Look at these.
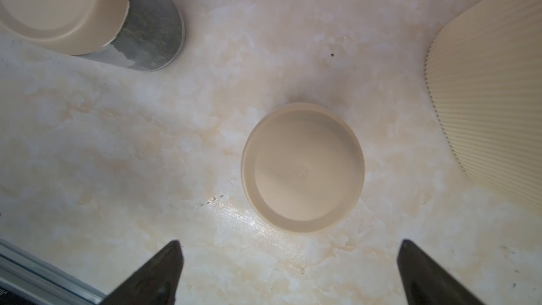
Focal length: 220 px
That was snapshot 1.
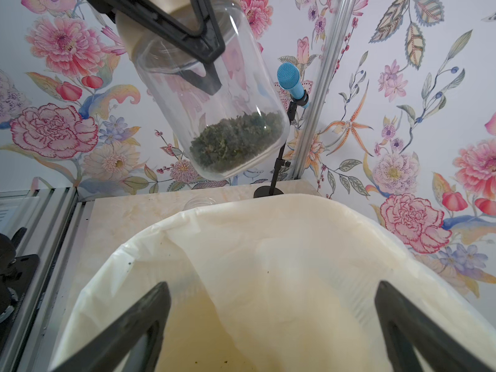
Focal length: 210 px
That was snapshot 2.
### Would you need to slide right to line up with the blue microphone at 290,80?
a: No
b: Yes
b

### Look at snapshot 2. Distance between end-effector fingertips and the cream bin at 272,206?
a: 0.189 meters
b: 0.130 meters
b

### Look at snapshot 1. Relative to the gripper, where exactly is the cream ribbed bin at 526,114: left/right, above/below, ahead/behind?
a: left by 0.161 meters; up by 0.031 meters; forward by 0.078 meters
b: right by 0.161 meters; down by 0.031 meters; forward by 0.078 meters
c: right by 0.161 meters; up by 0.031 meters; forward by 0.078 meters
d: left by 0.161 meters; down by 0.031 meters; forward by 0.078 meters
c

